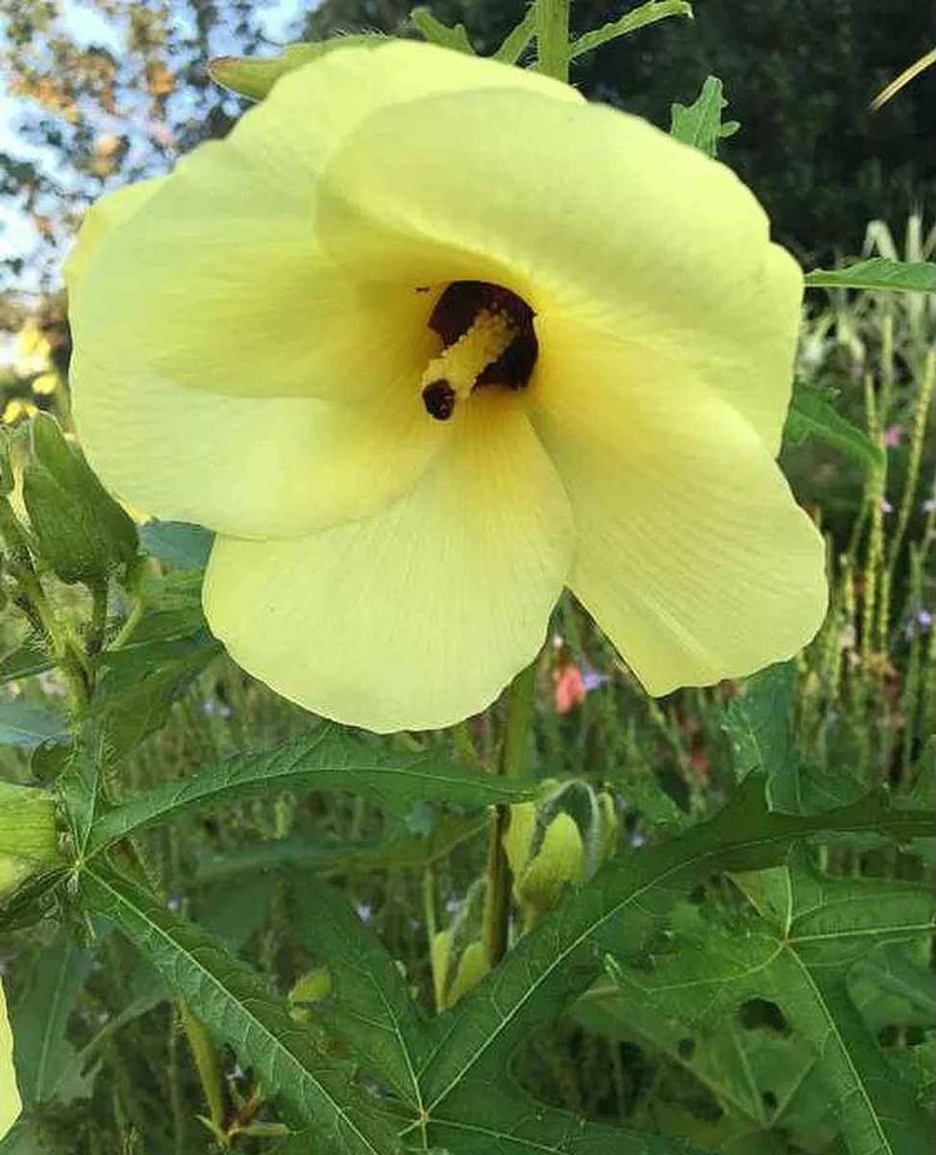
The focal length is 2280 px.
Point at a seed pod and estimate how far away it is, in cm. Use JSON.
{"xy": [72, 510], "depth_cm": 44.9}
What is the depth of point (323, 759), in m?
0.43
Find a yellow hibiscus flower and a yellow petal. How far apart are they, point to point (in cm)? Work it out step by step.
Yellow hibiscus flower: pixel (452, 385), depth: about 43.5 cm
Yellow petal: pixel (265, 249), depth: about 39.0 cm
Gap in the image plane: about 3.7 cm
Depth gap = 43.5 - 39.0 = 4.5 cm
Straight-line distance = sqrt(gap in the image plane^2 + depth gap^2) = sqrt(3.7^2 + 4.5^2) = 5.8 cm
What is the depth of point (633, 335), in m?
0.38
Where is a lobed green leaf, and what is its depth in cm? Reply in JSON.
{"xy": [317, 773], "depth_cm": 43.1}
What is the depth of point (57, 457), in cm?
45.1
